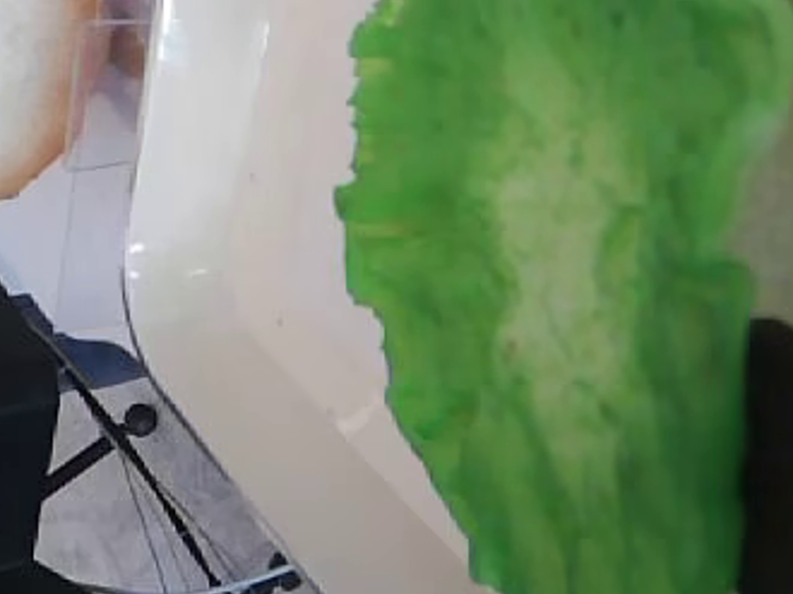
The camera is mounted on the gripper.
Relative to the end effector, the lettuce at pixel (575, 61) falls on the right.
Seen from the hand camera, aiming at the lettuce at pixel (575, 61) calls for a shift up.
